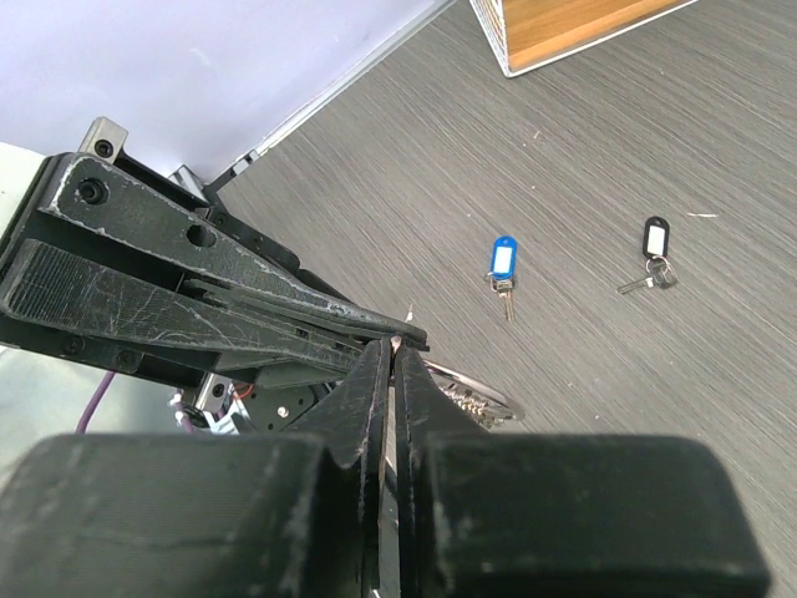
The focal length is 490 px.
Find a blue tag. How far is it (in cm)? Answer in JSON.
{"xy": [504, 248], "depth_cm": 48.9}
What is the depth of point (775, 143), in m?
0.452
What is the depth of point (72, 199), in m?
0.138
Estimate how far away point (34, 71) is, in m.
0.506
